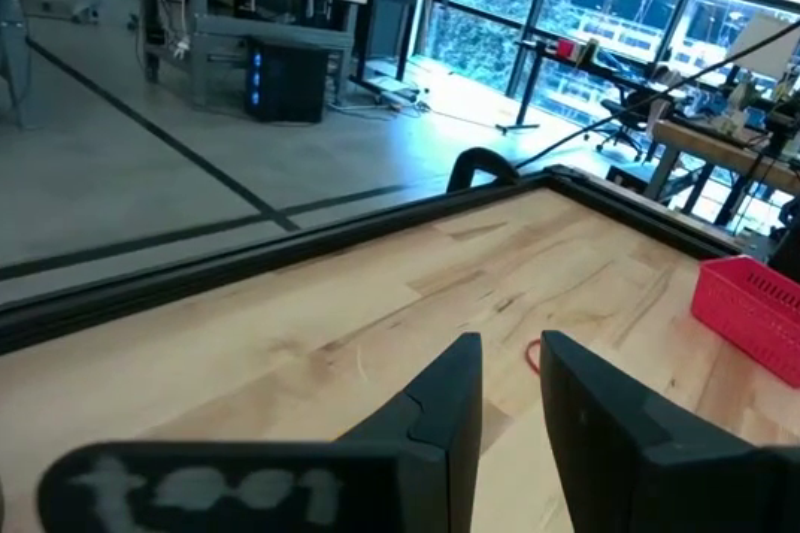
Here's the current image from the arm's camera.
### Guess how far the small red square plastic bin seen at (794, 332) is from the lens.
Around 438 mm

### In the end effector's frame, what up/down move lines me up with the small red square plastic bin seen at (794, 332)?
Down: 148 mm

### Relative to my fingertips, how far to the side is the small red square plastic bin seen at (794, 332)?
Right: 284 mm

